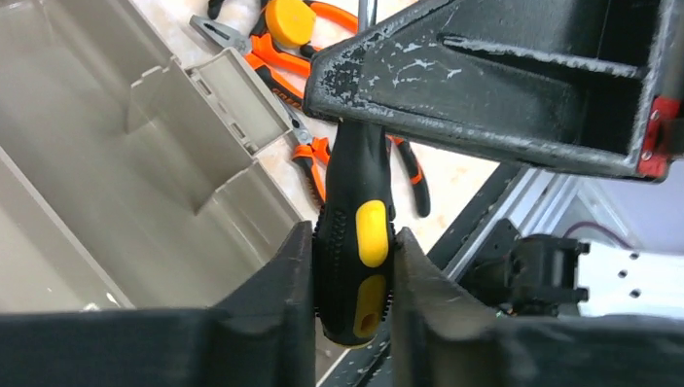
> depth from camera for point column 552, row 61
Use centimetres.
Somewhere near 10.3 centimetres.
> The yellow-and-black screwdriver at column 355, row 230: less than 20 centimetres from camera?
Yep.
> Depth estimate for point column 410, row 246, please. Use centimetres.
Somewhere near 11.9 centimetres.
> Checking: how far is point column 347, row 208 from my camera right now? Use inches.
Point column 347, row 208 sits about 4.5 inches away.
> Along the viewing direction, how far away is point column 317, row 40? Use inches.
Close to 20.4 inches.
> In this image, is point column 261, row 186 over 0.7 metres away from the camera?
Nope.
